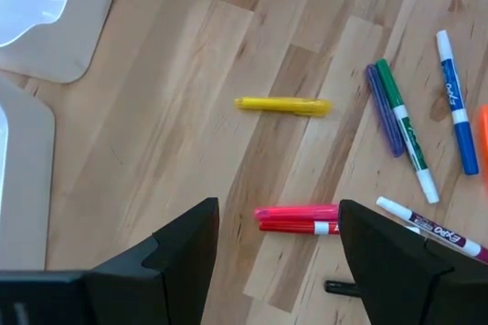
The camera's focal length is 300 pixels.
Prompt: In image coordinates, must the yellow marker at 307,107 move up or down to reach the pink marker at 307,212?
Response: Down

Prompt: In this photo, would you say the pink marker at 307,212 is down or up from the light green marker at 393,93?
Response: Down

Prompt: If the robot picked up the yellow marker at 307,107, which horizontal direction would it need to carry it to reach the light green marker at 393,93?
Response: Right

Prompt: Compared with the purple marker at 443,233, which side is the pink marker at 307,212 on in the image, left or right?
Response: Left

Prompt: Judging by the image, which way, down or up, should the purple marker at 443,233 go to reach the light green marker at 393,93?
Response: Up

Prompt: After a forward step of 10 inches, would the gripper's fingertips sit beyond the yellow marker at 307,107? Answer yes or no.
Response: Yes

